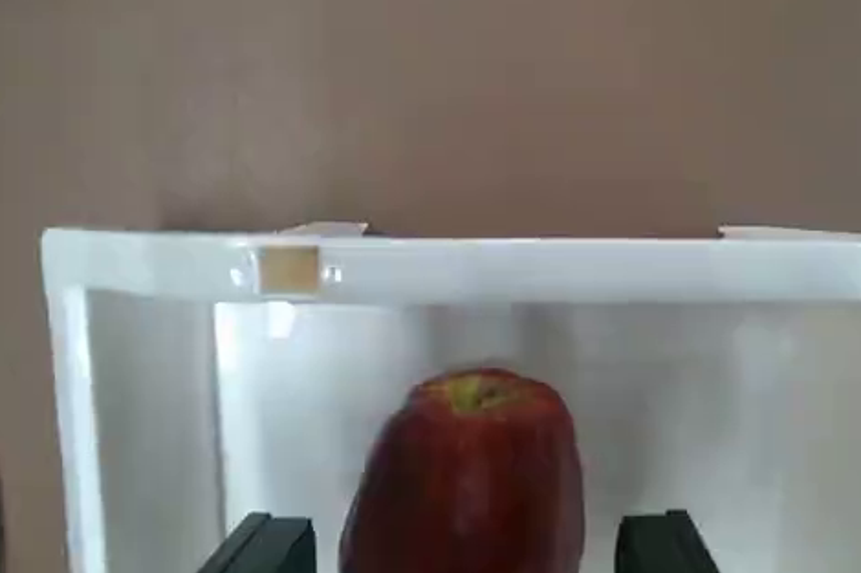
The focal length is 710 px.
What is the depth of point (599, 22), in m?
0.228
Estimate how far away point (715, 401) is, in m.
0.251
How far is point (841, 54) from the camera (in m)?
0.241
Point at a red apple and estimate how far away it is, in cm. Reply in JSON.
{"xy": [464, 531], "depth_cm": 17.4}
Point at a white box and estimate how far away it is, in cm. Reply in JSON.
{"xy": [566, 273], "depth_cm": 12.5}
